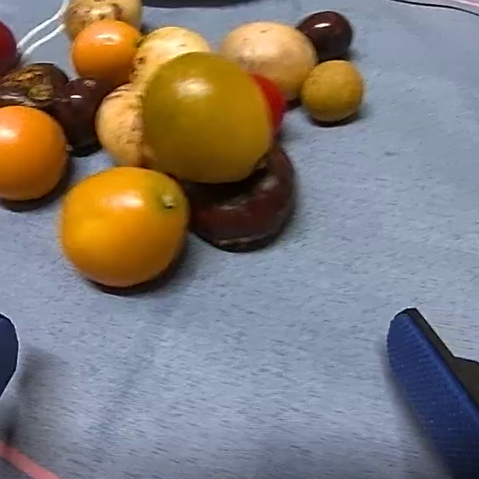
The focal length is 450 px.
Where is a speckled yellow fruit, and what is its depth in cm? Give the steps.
Pixel: (332, 91)
Endpoints: (332, 60), (332, 122)
Apparent size = 122 - 60 = 62 px
Actual size ~ 2.6 cm
Distance = focal length * actual size / apparent size = 450 * 2.6 / 62 = 18.9 cm
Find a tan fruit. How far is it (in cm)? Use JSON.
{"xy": [267, 48], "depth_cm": 18.5}
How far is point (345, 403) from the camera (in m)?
0.10
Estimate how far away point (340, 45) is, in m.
0.21
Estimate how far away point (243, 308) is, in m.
0.13
